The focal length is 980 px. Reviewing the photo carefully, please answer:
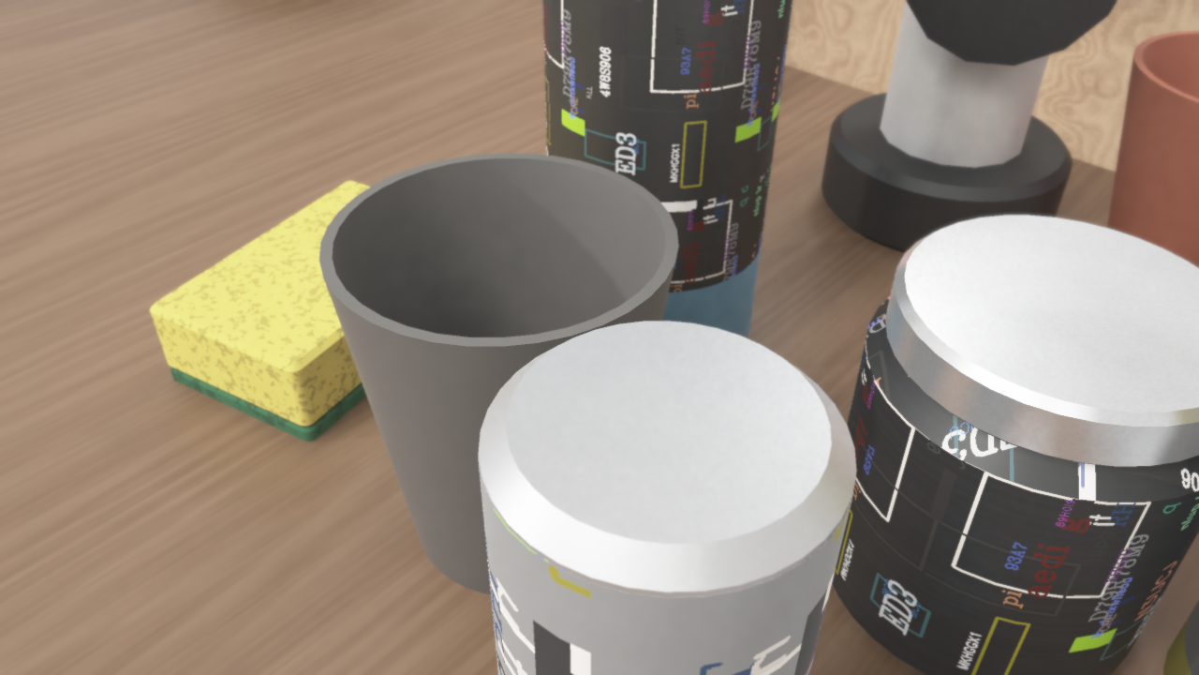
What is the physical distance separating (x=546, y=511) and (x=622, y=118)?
18.5 cm

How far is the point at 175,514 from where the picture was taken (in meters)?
0.298

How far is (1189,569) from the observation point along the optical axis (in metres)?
0.285

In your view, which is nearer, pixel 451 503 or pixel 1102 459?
pixel 1102 459

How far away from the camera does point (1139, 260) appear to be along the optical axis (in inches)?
9.27

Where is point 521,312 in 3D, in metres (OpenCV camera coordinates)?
(-0.023, -0.007, 0.293)

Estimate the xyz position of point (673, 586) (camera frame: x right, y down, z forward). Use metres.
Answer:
(0.009, 0.030, 0.119)

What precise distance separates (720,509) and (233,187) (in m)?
0.391

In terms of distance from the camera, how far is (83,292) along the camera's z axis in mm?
389

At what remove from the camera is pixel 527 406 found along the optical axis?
0.138 m

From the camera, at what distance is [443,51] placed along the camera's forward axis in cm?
58.6

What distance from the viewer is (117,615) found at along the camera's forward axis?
0.269 m

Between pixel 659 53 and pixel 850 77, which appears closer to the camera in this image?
pixel 659 53

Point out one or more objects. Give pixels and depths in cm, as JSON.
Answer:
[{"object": "cup", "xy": [481, 281], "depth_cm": 28.6}]

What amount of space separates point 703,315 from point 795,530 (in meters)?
0.212

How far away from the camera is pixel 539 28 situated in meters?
0.616

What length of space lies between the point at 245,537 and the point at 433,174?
0.122 m
